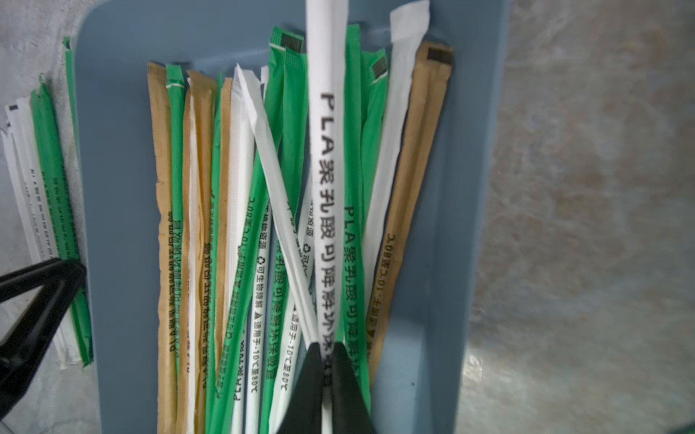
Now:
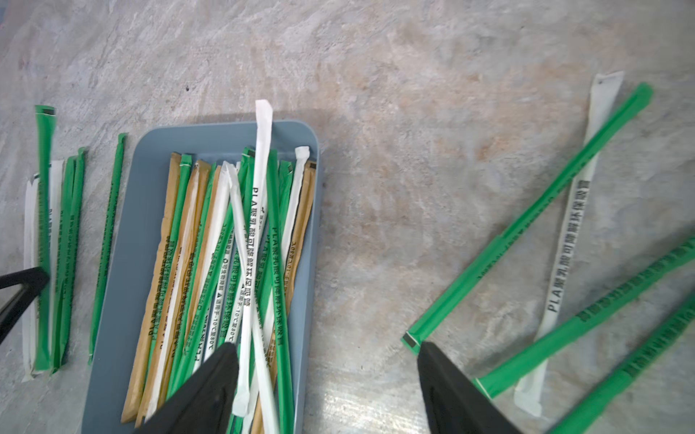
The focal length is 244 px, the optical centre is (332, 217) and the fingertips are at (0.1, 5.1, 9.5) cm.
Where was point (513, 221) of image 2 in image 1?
out of view
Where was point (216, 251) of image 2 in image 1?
[243, 245]
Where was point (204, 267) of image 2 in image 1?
[228, 267]
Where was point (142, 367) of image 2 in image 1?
[170, 390]
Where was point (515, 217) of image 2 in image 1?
out of view
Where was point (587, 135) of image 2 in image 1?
out of view
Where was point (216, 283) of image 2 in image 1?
[250, 297]
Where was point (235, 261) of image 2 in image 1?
[277, 264]
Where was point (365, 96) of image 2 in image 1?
out of view
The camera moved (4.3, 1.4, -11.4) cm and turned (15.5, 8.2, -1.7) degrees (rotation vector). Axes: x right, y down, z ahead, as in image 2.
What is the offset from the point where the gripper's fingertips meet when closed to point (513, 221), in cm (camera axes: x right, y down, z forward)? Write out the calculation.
Match in image 1: out of view, so can't triangulate
Estimated depth ≈ 17.9 cm
Right of the camera = (x - centre x) · depth / focal length = (513 - 332) · 17.9 / 244 = 13.3 cm
Down from the camera = (y - centre y) · depth / focal length = (221 - 217) · 17.9 / 244 = 0.3 cm
Offset = (right, down, depth) - fingertips = (13.3, 0.3, 17.9) - (0.1, 5.1, 9.5) = (13.2, -4.8, 8.4) cm
Would the fingertips close on that exact spot? no
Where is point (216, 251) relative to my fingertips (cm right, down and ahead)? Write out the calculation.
Match in image 1: (243, 245)
Lens distortion: small
Without the rotation = (243, 245) rotated by (-15.5, -8.2, 1.7) degrees = (190, 317)
Disparity in y = 317 - 251 = 66 px
Pixels from centre = 317 - 217 = 100 px
Depth = (focal length · move down - pixels from centre · move ahead) / disparity = (244 · 1.4 - 100 · (-11.4)) / 66 = (341.6 - (-1140)) / 66 = 1481.6 / 66 = 22.4 cm
Right of the camera ≈ -10.7 cm
Down from the camera ≈ 2.9 cm
Offset = (right, down, depth) - fingertips = (-10.7, 2.9, 22.4) - (0.1, 5.1, 9.5) = (-10.8, -2.2, 12.9) cm
Would the fingertips close on that exact spot? no
